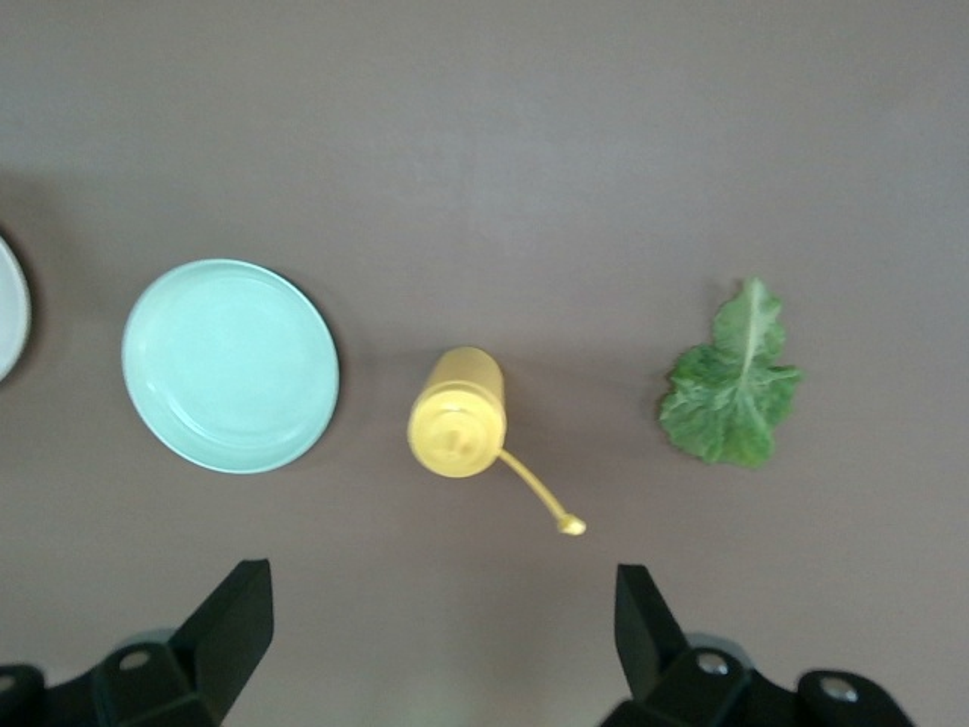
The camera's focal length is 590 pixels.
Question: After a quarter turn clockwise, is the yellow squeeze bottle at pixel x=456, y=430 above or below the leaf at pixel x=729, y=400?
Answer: above

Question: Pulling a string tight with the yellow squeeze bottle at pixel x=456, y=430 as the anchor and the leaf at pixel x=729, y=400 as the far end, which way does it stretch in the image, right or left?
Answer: right

